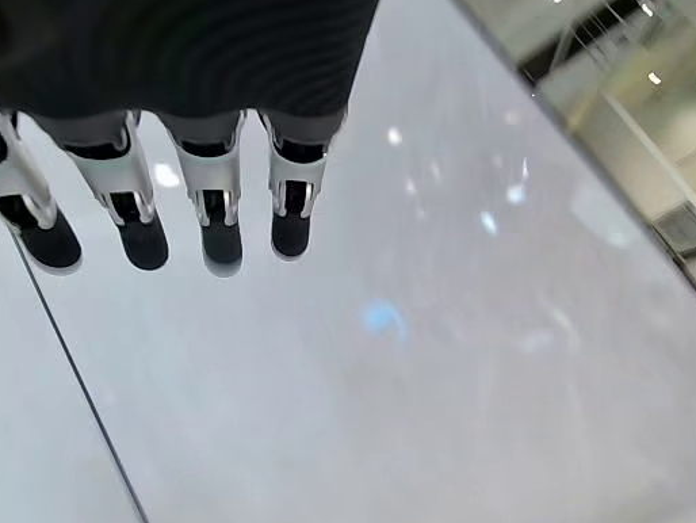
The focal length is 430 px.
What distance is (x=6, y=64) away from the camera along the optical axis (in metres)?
0.064

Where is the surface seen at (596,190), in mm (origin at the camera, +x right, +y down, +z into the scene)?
(267, -76, 462)

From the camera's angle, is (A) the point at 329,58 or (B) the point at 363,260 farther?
(B) the point at 363,260

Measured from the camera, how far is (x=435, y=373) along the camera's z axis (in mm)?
473

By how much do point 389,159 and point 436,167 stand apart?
0.192ft

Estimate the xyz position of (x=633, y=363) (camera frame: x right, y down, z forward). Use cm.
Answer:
(28.7, 10.3, 41.7)

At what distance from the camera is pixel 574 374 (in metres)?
0.445

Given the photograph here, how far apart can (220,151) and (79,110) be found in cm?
6.4

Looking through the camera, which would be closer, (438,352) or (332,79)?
(332,79)

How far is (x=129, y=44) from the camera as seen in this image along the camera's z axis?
0.055 meters

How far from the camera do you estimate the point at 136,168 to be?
0.362ft

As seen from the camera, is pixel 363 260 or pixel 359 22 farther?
pixel 363 260

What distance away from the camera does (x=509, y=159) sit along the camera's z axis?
0.514 metres

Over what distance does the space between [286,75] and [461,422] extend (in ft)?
1.505

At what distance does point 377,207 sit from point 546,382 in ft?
0.910

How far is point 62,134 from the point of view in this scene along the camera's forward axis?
9.1 centimetres

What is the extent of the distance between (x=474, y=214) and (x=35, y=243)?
17.94 inches

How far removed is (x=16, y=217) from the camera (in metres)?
0.126

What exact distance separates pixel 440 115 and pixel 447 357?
0.293 metres

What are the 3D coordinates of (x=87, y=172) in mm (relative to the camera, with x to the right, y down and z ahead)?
(-64, -21, 109)

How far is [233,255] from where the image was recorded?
184mm
